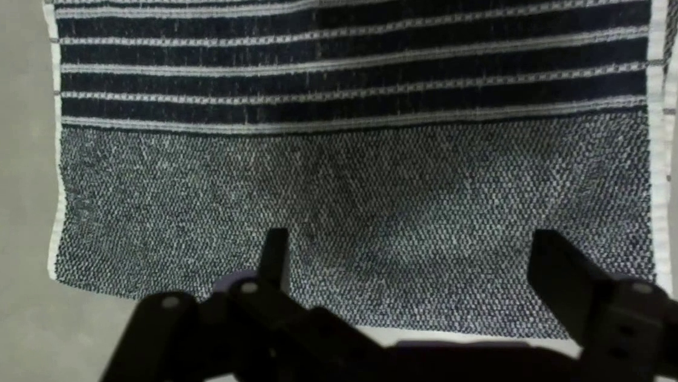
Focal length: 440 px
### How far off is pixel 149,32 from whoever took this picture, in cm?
Looks like 31.5 centimeters.

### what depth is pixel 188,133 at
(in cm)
It's roughly 31.9 centimeters from the lens.

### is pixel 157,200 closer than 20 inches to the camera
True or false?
True

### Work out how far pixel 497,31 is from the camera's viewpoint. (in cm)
That's 27.0 centimeters.

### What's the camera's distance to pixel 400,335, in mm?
Pixel 400,335 sits about 304 millimeters away.

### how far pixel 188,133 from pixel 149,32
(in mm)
The distance is about 76 millimeters.

